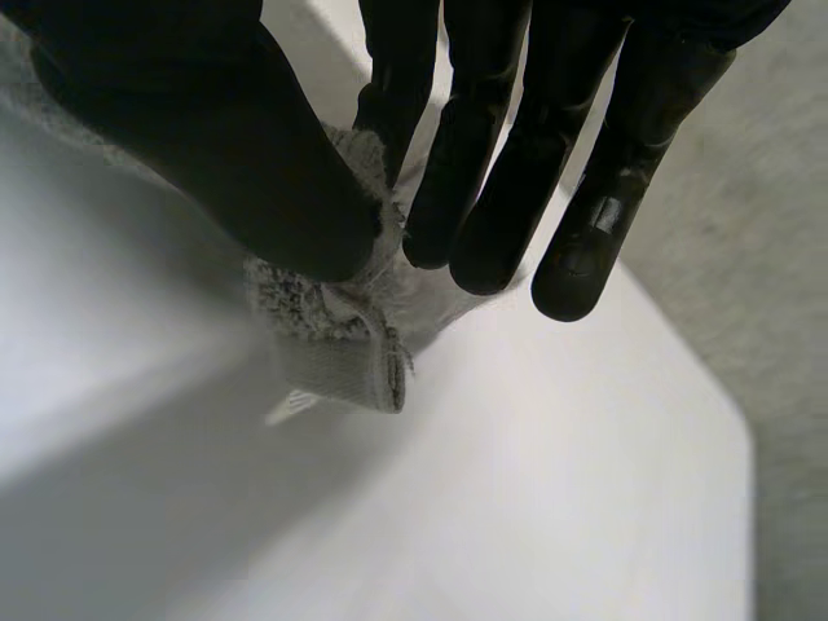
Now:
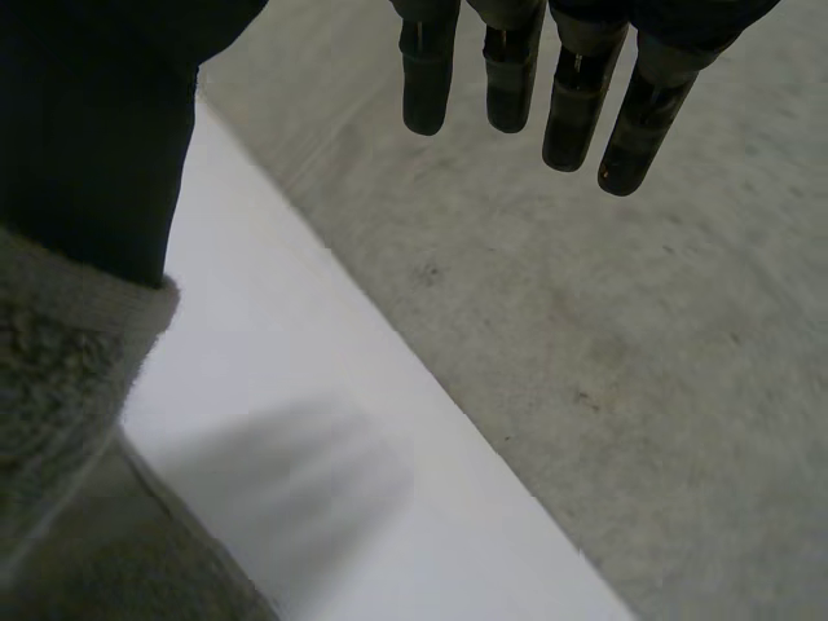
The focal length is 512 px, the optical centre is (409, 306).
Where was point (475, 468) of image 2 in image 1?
[614, 283]
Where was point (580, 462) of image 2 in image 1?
[701, 281]
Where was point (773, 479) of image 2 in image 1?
out of view
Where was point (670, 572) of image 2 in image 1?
[766, 366]
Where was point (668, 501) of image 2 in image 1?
[774, 313]
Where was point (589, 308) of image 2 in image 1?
[729, 152]
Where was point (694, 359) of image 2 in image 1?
[823, 196]
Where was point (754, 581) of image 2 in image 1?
out of view
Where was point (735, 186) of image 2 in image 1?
out of view
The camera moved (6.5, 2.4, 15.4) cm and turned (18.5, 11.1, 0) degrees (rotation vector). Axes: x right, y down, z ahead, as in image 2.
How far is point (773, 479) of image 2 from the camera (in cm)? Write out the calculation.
Same point in image 1: out of view, so can't triangulate
Estimated depth: about 45.6 cm
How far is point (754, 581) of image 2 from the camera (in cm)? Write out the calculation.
Same point in image 1: out of view, so can't triangulate
Estimated depth: about 46.3 cm
